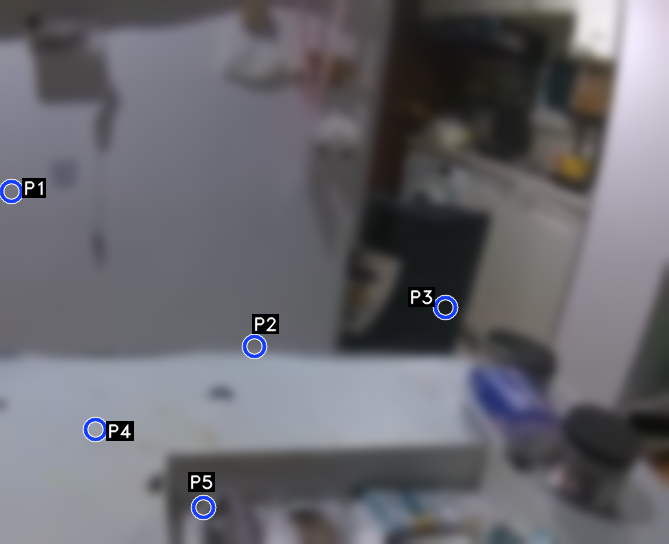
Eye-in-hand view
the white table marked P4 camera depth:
53 centimeters
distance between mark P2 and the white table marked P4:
89 centimeters
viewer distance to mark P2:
141 centimeters
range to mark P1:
111 centimeters
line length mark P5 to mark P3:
126 centimeters
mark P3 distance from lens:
162 centimeters
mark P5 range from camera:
44 centimeters
